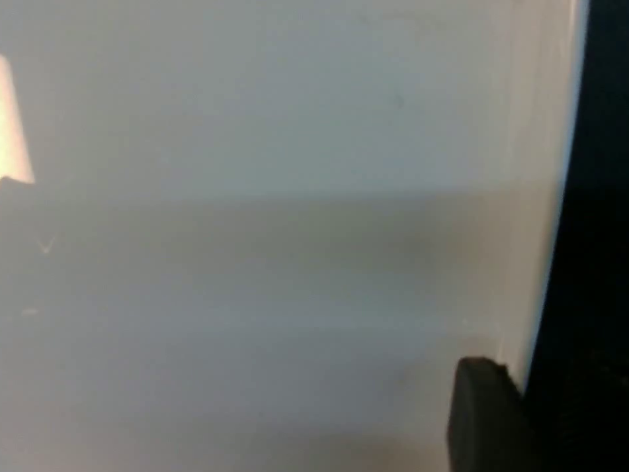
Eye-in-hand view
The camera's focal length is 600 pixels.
range to the point at column 448, row 187 - 142 mm.
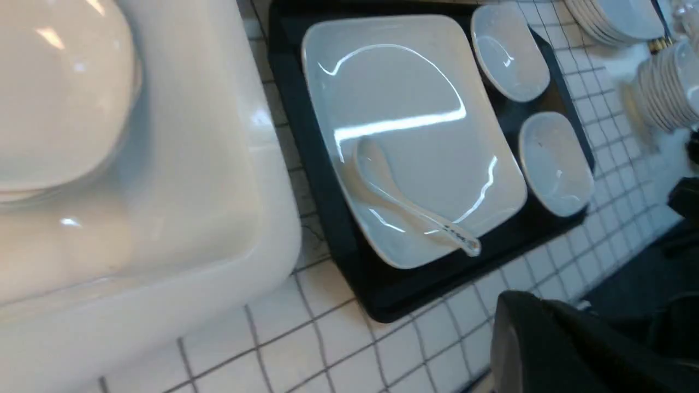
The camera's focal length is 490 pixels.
range to the point at column 383, row 130 - 476 mm.
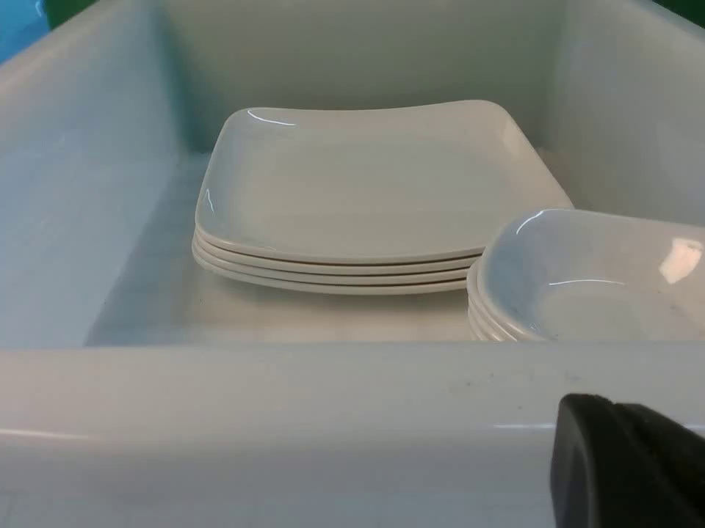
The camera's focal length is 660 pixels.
range to the point at column 285, row 401 - 134 mm.
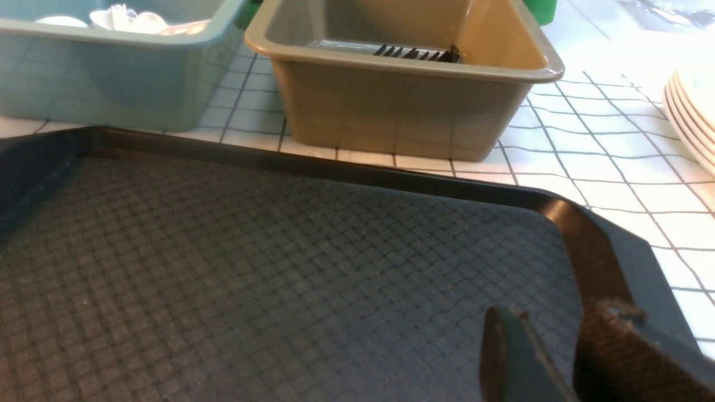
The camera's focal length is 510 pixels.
range to the point at column 338, row 231 - 347 mm.
